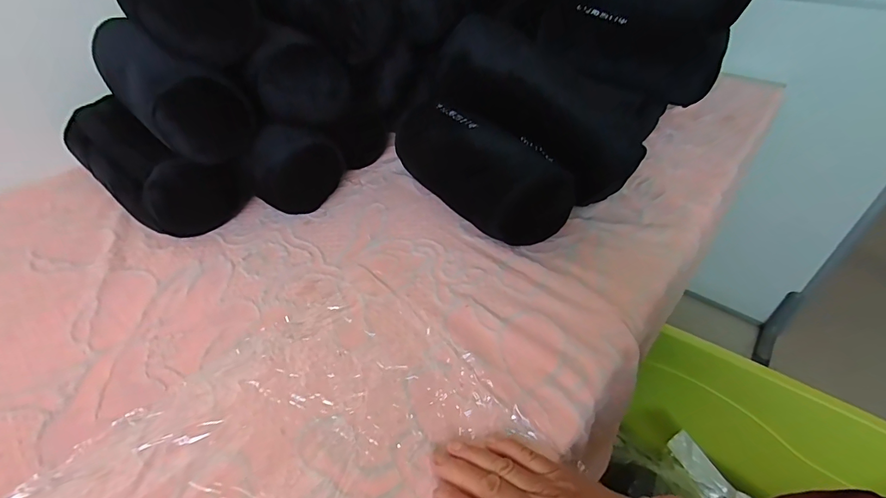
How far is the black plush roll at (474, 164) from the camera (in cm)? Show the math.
Endpoints: (409, 117), (560, 228)
True span ≈ 26.0 cm
Span in pixels = √((560 - 409)² + (228 - 117)²) = 187 px
Focal length ≈ 420 px
Depth = focal length · true span / span in pixels = 420 · 26.0 / 187 = 58.4 cm
